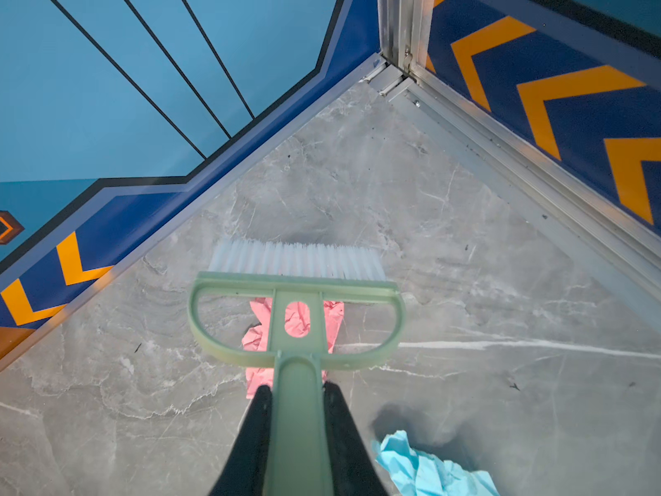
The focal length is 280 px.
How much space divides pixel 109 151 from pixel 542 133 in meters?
0.42

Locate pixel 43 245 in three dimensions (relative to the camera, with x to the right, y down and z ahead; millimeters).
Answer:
(-309, -2, 265)

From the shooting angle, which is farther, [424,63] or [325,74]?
[424,63]

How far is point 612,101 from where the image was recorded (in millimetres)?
233

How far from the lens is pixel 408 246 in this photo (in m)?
0.26

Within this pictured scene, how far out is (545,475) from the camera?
0.20 meters

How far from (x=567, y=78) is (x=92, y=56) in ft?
1.24

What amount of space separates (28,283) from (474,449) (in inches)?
18.19

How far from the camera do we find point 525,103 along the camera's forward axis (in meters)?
0.29

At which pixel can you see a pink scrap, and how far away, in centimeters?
(256, 339), 25.0 centimeters

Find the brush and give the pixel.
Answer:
(297, 283)

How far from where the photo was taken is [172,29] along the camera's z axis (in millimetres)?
211

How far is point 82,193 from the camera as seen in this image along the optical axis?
25.3cm

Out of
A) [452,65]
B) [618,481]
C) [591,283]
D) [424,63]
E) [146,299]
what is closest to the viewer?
[618,481]

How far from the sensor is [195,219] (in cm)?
31.0

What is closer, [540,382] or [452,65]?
[540,382]

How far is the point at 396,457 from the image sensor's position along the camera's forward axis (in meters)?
0.20

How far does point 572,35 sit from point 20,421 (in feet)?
2.04

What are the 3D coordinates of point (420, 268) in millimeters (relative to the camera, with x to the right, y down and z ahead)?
(74, 16, 247)
